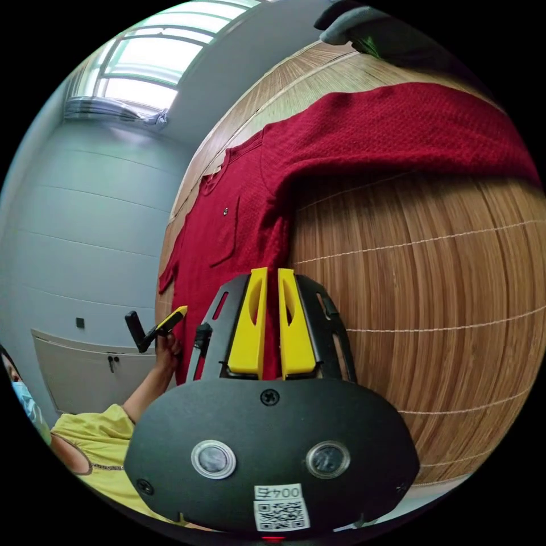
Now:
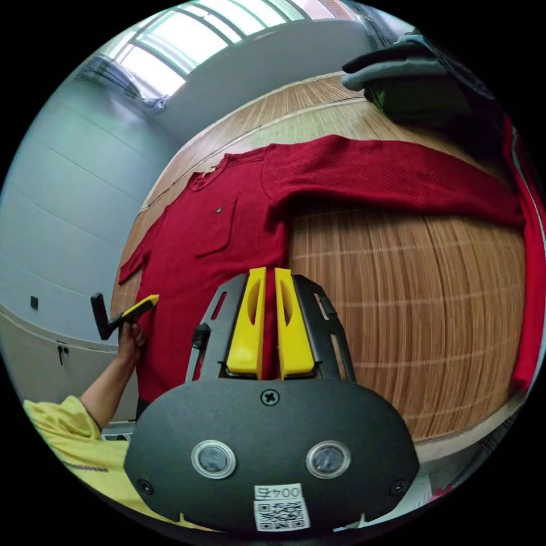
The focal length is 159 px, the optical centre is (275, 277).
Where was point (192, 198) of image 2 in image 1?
[204, 203]
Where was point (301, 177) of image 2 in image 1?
[300, 152]
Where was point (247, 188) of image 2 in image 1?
[248, 181]
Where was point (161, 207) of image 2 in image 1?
[183, 216]
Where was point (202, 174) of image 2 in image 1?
[211, 176]
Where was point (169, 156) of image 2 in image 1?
[187, 164]
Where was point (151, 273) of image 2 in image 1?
[180, 284]
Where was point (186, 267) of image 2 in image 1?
[204, 277]
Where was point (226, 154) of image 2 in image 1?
[227, 150]
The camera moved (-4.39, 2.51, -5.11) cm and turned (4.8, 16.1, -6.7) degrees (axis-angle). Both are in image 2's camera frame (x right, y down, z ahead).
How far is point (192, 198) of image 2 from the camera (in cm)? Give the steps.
In image 1: (204, 203)
Lens distortion: too large to triangulate
Estimated depth ≈ 42.9 cm
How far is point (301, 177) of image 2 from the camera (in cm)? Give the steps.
In image 1: (300, 152)
Lens distortion: too large to triangulate
Estimated depth ≈ 24.1 cm
